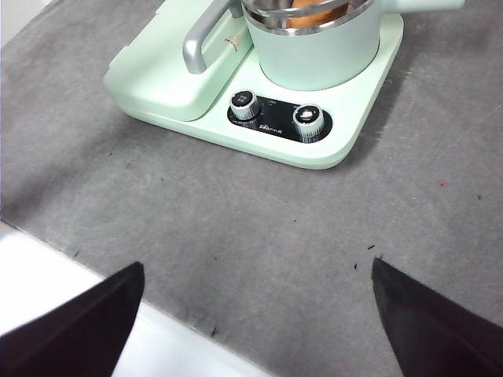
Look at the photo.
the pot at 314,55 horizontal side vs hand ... right
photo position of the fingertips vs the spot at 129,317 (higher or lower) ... higher
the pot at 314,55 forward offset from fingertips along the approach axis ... 0.307 m
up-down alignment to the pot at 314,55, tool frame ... up 0.066 m
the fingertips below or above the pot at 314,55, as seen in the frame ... below
